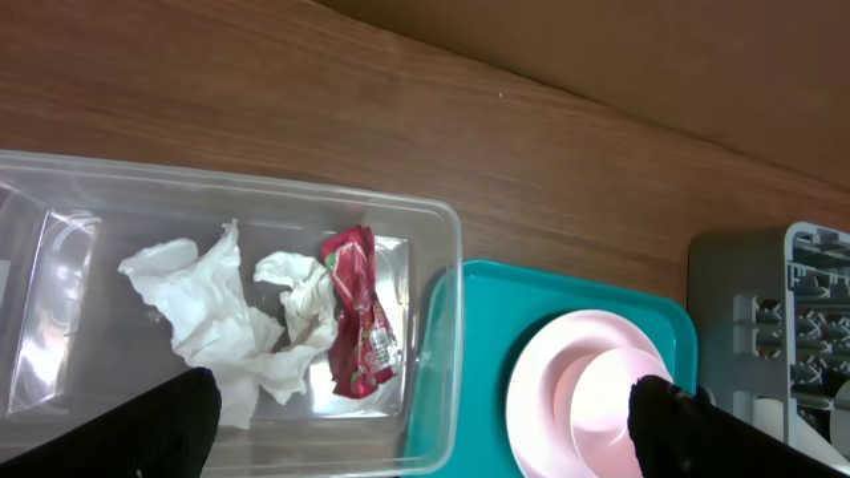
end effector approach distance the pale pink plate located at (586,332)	0.273m
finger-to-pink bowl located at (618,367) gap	0.365m
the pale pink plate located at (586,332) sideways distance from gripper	Right by 0.158m
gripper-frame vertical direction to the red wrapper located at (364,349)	Down
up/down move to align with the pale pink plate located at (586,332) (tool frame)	Down by 0.198m
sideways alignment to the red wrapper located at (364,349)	Left by 0.050m
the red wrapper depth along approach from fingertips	0.200m
